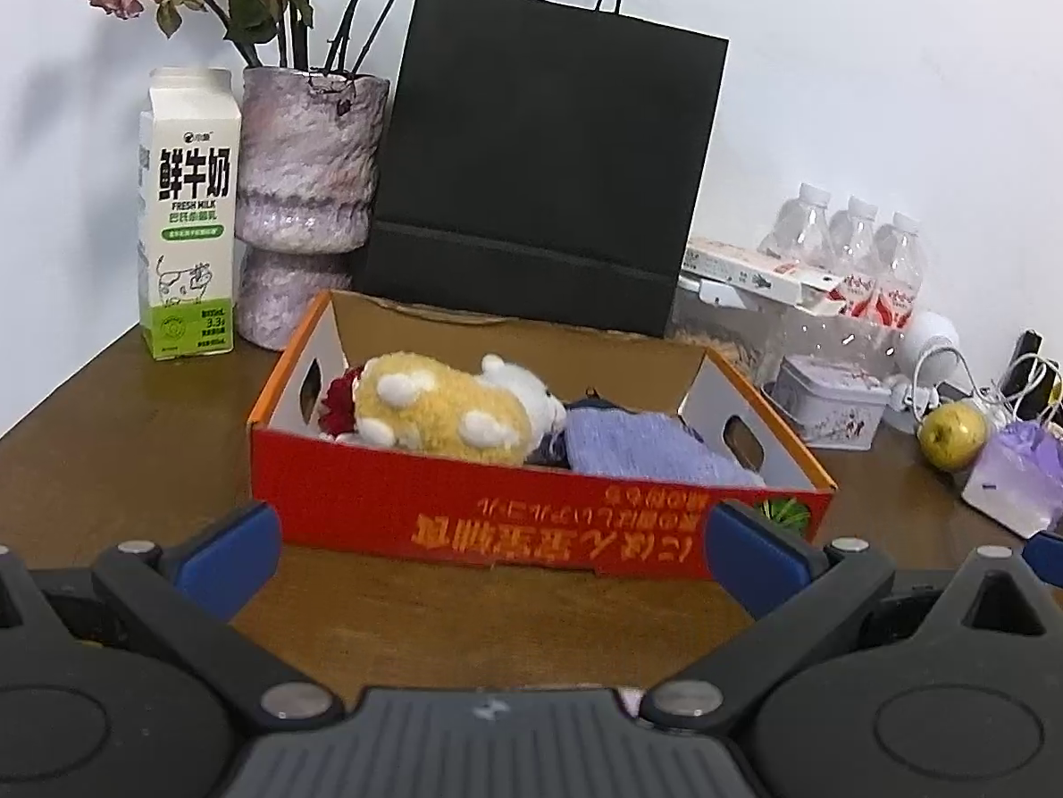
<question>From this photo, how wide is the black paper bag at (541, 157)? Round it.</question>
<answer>Best guess: 25cm.</answer>
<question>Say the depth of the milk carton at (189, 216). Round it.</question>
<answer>About 47cm.</answer>
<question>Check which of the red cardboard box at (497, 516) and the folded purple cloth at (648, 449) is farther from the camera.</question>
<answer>The folded purple cloth sits farther back.</answer>
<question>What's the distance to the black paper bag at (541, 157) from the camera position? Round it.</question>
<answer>51cm.</answer>
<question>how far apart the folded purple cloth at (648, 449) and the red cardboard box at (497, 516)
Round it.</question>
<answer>I'd say 13cm.</answer>
